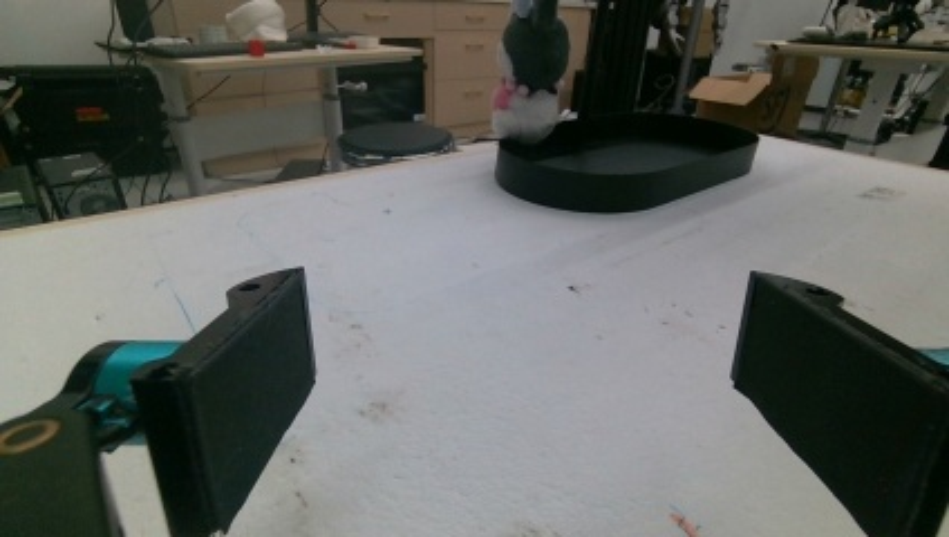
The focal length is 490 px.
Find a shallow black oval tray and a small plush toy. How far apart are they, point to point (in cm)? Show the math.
Shallow black oval tray: pixel (618, 162), depth ≈ 48.3 cm
Small plush toy: pixel (536, 41), depth ≈ 36.4 cm
Difference across the image ≈ 11.7 cm
Depth difference = 48.3 − 36.4 = 11.9 cm
Total distance = √(difference across the image² + depth difference²) = √(11.7² + 11.9²) = 16.7 cm
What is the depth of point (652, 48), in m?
3.482
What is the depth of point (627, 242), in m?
0.319
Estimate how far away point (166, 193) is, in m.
2.142
